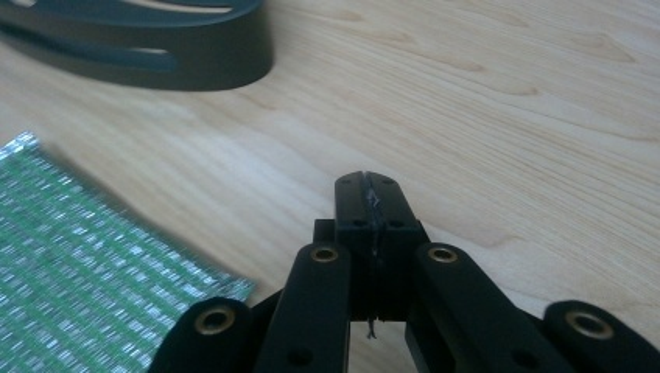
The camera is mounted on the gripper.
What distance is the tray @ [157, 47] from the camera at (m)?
0.162 m
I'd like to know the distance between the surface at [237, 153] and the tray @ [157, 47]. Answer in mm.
63 mm
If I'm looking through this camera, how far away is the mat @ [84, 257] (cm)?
13.8 cm
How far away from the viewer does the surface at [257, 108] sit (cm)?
18.2 cm
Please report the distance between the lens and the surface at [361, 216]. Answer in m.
0.086 m
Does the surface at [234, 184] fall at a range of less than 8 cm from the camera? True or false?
false
